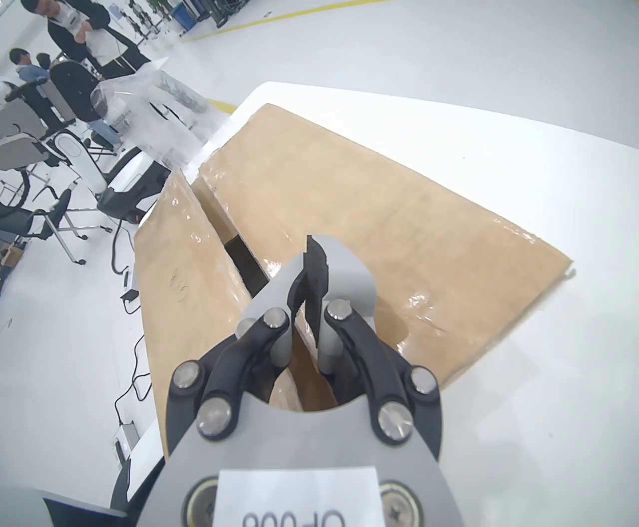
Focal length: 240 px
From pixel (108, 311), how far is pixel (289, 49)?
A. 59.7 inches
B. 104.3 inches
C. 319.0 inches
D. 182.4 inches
B
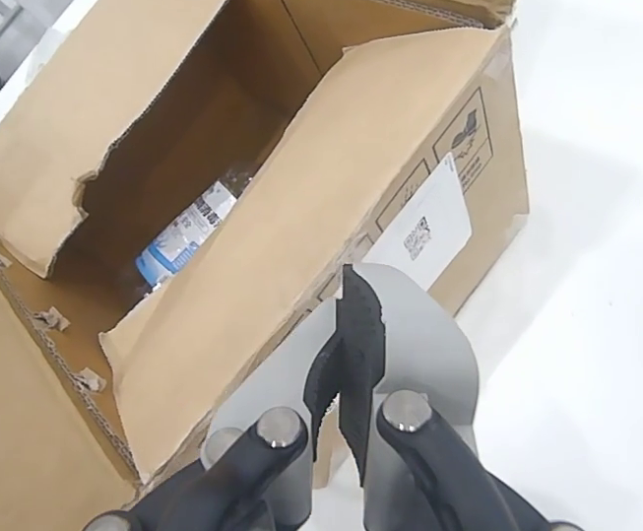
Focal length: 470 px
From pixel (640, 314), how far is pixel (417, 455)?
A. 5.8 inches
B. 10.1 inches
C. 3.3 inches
B
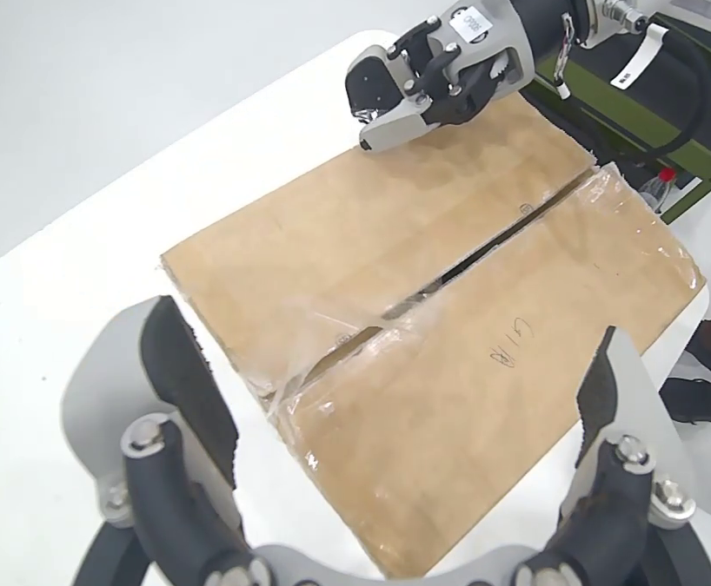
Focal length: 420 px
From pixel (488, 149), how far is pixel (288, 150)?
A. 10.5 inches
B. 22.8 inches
A
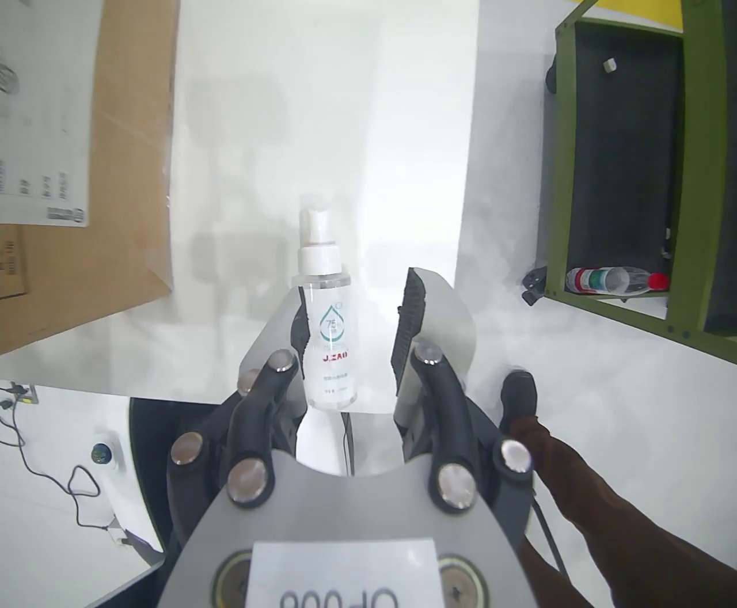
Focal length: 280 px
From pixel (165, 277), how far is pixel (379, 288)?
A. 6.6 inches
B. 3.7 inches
A
